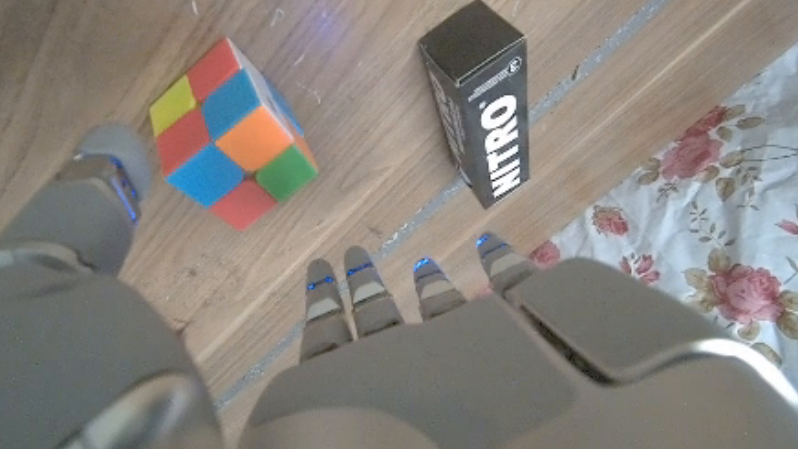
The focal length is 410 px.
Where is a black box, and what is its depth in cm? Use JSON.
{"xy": [473, 48], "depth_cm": 21.5}
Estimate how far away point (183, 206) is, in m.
0.243
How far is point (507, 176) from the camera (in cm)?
29.4
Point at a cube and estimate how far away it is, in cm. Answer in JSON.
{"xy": [227, 134], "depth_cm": 16.2}
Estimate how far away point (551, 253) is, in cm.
55.1
